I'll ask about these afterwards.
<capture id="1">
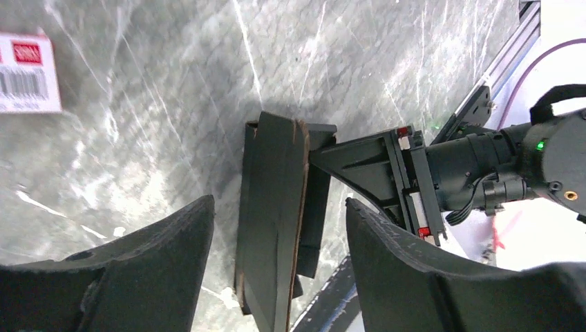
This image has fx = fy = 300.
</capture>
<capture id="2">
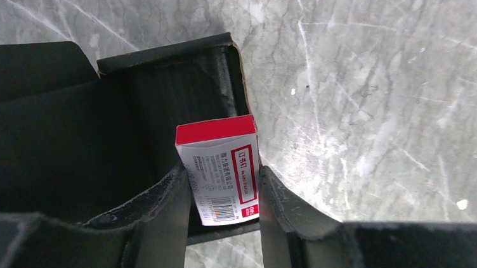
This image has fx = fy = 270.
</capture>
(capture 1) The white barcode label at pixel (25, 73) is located 144 millimeters from the end effector's fingertips.
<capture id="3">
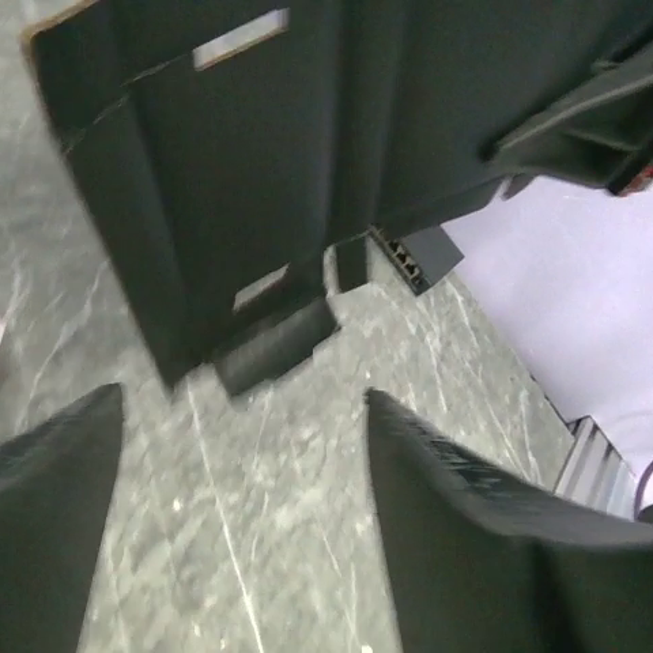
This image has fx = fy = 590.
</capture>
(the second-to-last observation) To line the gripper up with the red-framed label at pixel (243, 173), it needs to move 9 millimeters to the right.
